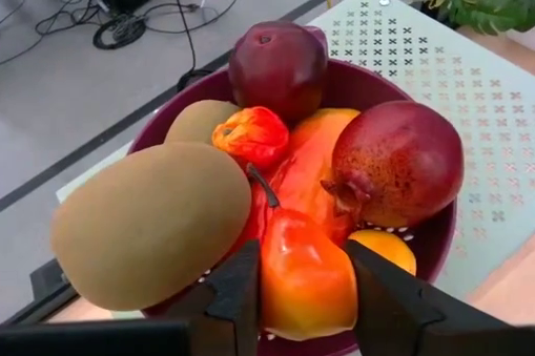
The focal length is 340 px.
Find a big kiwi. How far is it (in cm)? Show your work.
Position in the image: (150, 227)
Edge pixels: (67, 277), (239, 168)
Apparent size = sqrt((239 - 67)^2 + (277 - 168)^2) = 204 px
Real size ≈ 6.8 cm
Distance = focal length * real size / apparent size = 340 * 6.8 / 204 = 11.3 cm
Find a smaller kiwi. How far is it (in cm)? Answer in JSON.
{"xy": [203, 122], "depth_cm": 16.5}
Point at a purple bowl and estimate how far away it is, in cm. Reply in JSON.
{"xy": [426, 247], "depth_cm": 13.3}
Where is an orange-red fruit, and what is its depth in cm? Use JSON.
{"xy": [306, 275], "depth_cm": 8.6}
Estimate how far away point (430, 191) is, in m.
0.112
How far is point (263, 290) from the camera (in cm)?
8.9
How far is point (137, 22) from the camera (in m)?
2.002
